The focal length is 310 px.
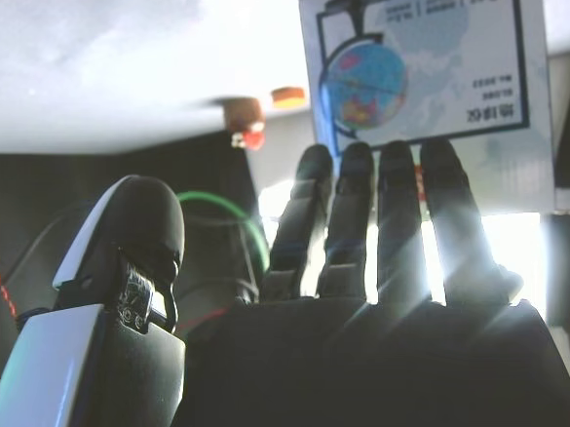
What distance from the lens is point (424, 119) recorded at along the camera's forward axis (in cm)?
17.9

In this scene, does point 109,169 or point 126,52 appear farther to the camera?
point 109,169

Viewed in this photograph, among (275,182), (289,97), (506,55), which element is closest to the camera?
(506,55)

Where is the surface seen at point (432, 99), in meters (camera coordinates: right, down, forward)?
(0.087, -0.068, 0.175)

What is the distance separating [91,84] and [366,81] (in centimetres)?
23.4

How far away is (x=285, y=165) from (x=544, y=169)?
482 mm

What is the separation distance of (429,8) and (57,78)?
0.886 feet

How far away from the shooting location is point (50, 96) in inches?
10.68

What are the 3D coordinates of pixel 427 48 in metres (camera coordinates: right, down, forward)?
(0.083, -0.097, 0.171)

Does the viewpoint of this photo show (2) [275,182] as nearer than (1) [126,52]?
No

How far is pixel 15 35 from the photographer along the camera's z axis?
16.5 centimetres

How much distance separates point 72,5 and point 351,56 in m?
0.151

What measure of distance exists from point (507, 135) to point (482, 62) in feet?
0.145

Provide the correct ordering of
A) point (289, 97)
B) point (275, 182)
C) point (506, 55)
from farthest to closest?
point (275, 182) > point (289, 97) > point (506, 55)

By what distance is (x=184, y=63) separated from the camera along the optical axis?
259 millimetres

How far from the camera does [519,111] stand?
16.4cm

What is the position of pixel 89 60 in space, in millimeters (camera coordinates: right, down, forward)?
(-140, -109, 218)

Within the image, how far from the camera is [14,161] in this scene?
0.504 m

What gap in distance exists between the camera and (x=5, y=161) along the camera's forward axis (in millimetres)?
492

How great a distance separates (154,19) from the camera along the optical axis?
7.05 inches

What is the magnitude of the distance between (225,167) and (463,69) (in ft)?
1.763

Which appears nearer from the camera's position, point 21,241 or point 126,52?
point 126,52

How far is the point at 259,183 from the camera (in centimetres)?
64.2
